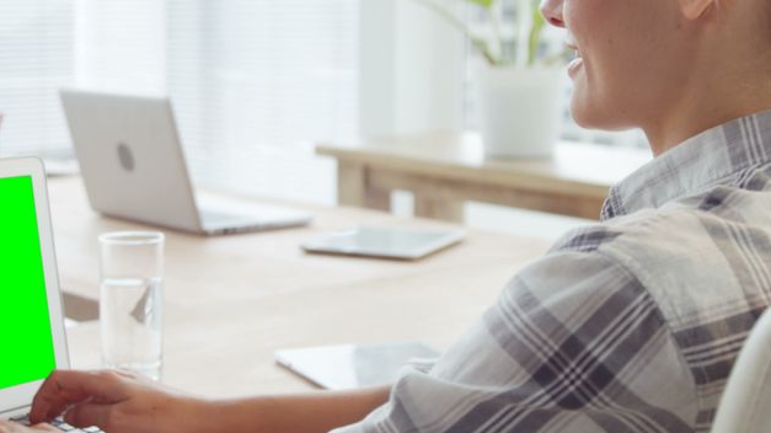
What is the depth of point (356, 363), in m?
1.472
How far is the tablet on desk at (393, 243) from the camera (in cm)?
217.2
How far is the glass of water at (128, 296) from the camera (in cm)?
140.5
